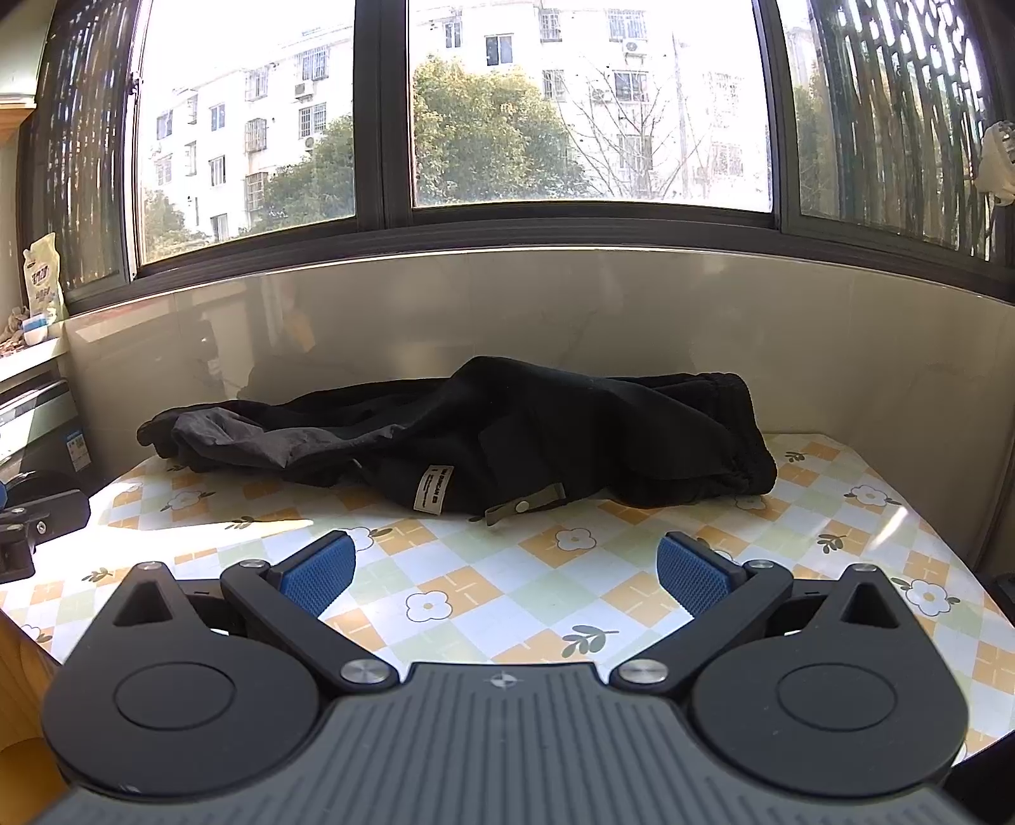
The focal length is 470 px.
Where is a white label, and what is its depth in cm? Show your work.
Position in the image: (431, 488)
Edge pixels: (426, 513), (439, 466)
Size in pixels = sqrt((439 - 426)^2 + (513 - 466)^2) = 49 px
Real size: about 5.5 cm
Depth = focal length * real size / size in pixels = 470 * 5.5 / 49 = 52.8 cm
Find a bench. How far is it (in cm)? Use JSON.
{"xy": [844, 508], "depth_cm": 46.0}
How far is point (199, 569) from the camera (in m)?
0.41
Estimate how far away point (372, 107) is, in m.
0.72
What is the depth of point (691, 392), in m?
0.52
